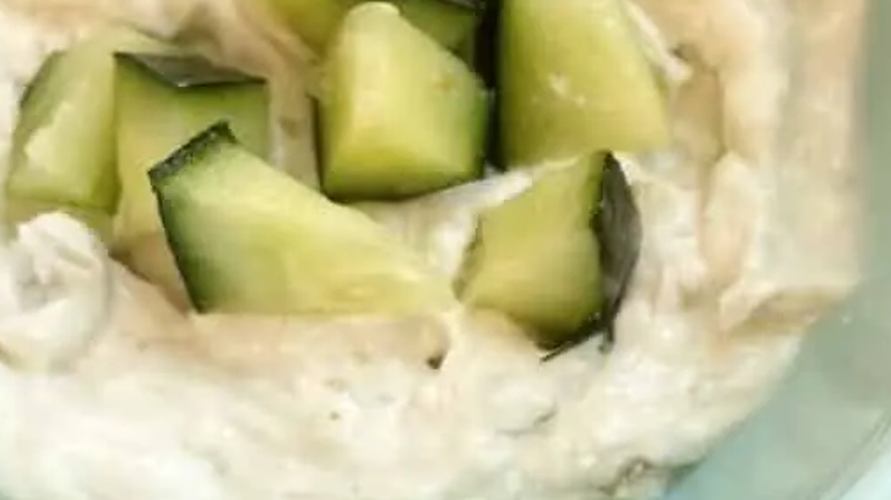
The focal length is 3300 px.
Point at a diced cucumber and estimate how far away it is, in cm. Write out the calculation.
Position in the image: (281, 241)
Opposite edges: (151, 177), (441, 308)
Apparent size = √((441 − 151)² + (308 − 177)²) = 318 px
Physical size ≈ 2.8 cm
Distance = focal length × physical size / apparent size = 3300 × 2.8 / 318 = 29.1 cm
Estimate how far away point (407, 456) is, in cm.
29.6
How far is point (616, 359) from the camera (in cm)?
29.8
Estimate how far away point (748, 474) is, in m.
0.295
